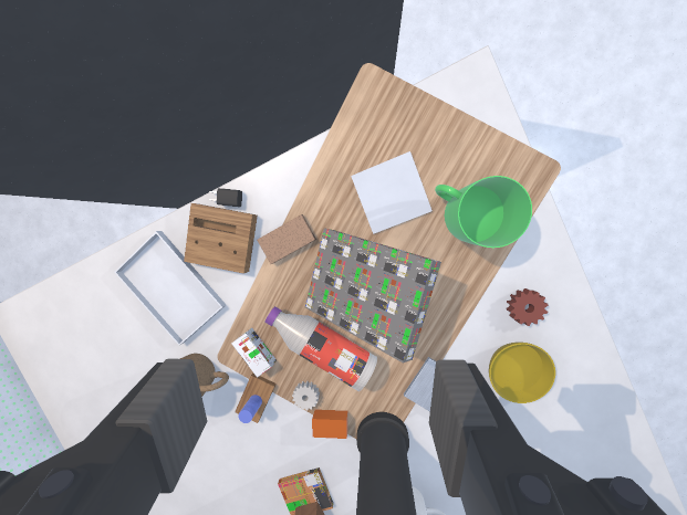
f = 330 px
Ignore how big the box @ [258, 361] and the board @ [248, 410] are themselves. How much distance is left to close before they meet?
roughly 0.013 m
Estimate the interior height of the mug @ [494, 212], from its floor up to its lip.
roughly 0.086 m
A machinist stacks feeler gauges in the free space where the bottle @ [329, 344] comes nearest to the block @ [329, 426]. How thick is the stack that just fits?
roughly 0.061 m
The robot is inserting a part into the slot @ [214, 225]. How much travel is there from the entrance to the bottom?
roughly 0.019 m
